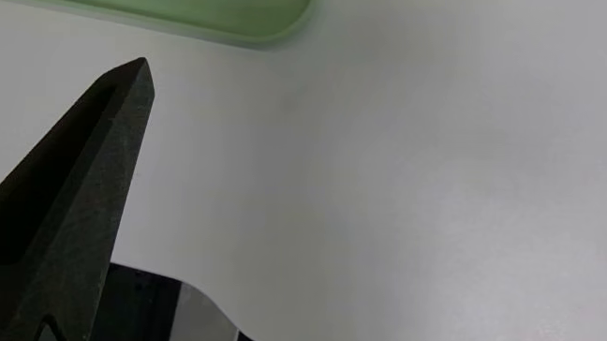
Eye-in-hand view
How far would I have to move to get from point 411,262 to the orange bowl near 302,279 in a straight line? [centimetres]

Not in the image

What's the distance from my viewpoint to the desk near 436,217? [centimetres]

33.4

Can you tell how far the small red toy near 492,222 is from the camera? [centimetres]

Small red toy not visible

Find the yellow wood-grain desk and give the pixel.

Yellow wood-grain desk not found

